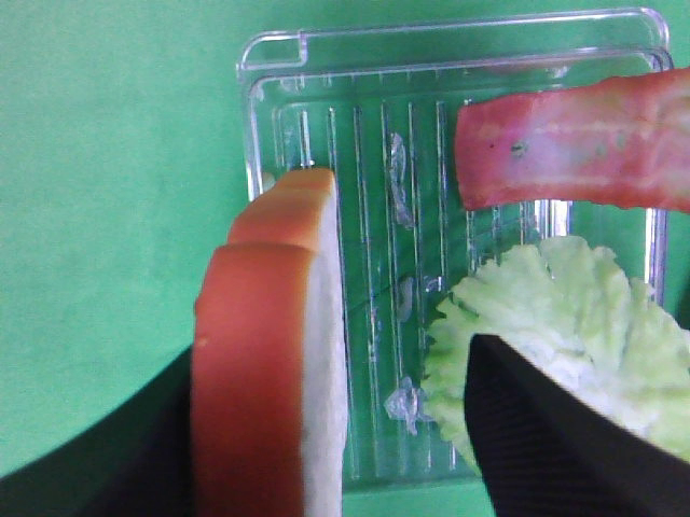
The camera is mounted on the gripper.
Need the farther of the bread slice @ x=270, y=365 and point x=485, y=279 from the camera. Point x=485, y=279.
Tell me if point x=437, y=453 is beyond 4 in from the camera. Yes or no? Yes.
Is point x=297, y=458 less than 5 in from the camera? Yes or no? Yes.
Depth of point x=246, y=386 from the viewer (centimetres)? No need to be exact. 9 cm.
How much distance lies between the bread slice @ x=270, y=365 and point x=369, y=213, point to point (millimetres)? 135 mm.
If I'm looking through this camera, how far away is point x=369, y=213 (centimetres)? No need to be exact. 22 cm.
